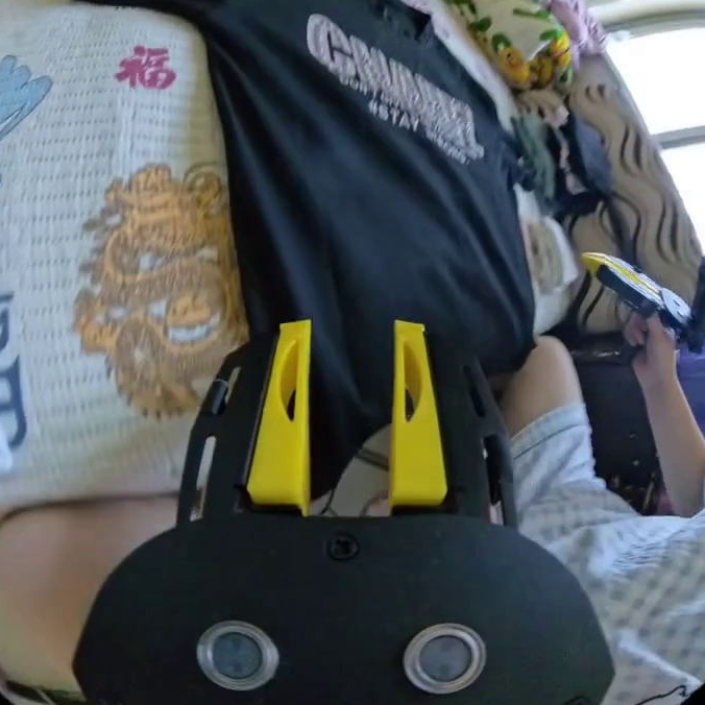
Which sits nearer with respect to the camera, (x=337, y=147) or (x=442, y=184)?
(x=337, y=147)

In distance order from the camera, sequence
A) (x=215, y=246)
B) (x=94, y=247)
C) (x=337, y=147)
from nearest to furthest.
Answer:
(x=94, y=247) → (x=215, y=246) → (x=337, y=147)

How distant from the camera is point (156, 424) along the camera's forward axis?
0.18 metres

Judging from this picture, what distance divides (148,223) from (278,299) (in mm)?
125

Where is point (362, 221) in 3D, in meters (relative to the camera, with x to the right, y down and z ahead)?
(0.011, -0.143, 0.301)

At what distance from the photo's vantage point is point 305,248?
0.26 meters

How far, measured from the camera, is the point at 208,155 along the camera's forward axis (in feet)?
0.65

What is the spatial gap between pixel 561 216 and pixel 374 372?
45.19 inches

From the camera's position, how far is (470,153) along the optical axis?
1.496 feet

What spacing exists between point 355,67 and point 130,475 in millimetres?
526

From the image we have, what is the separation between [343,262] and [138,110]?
0.805 ft

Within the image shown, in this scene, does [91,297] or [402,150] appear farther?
[402,150]

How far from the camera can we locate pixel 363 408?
12.65 inches

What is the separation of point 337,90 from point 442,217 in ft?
0.76

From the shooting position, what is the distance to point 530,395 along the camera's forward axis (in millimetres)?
554

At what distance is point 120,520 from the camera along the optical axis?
0.17m

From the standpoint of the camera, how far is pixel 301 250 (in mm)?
259

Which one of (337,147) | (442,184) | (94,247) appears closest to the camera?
(94,247)

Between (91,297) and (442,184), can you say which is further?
(442,184)

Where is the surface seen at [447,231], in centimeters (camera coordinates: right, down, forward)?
(14.3, -17.7, 39.7)

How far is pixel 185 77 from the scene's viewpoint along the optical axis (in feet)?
0.54

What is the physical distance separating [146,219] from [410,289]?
286 mm

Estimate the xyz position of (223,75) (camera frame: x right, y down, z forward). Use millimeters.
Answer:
(-128, -266, 186)
